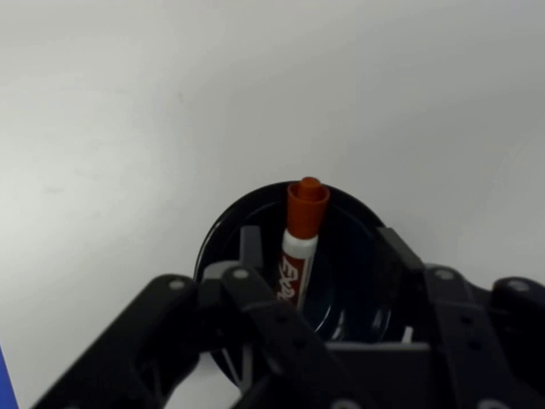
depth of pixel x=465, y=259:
31.5 cm
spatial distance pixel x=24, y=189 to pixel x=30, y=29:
11.9 cm
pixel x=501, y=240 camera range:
32.3 cm
